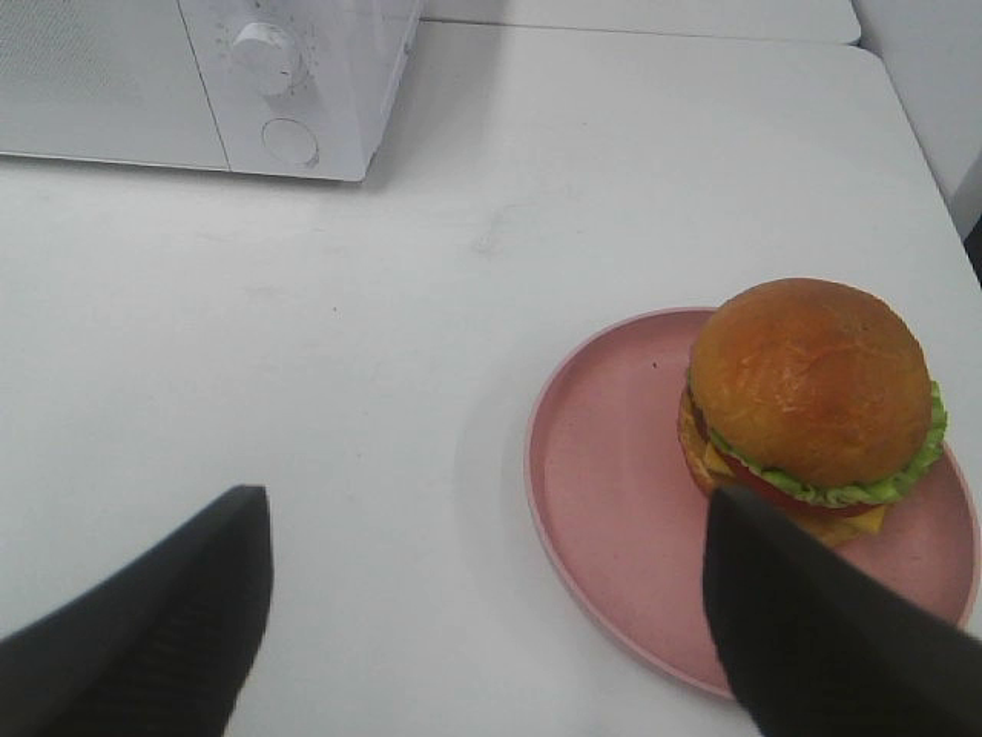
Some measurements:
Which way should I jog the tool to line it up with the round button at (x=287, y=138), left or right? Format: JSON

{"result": "left"}

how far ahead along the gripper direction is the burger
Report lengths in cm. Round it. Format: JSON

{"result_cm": 17}

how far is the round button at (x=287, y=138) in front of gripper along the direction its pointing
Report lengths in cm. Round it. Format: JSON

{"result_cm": 41}

